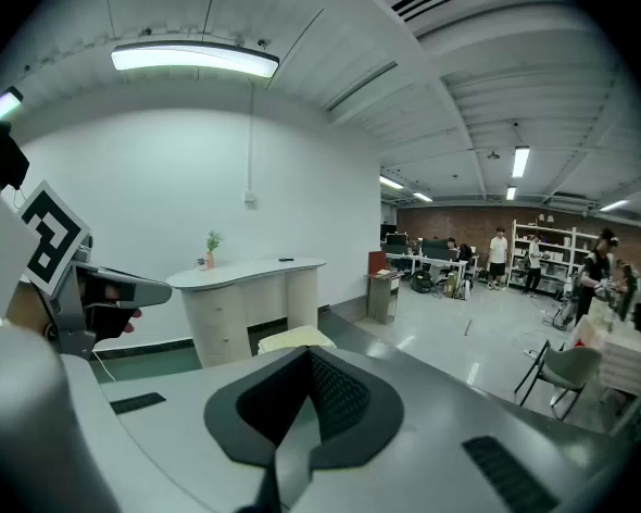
Q1. What distance separates the spot at pixel (357,282) from the camera? (in m) Tell me briefly.
A1. Somewhere near 2.25 meters.

Q2. distance the point near (292,338) and the table near (243,273)
(in m) Answer in a sentence.
A2. My estimate is 0.50 meters.

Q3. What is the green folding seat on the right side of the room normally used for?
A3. Sitting on

Q4. What is the depth value of the table near (243,273)? (in m) Tell me briefly.
A4. Close to 0.97 meters.

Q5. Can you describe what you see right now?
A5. A large white-walled room with a curved white desk by the wall, a gripper in the foreground, and several people among desks and shelves in the background.

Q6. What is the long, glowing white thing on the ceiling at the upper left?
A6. A ceiling light

Q7. Find the depth of the point near (292,338). (in m) Tell me briefly.
A7. 0.84 meters, roughly.

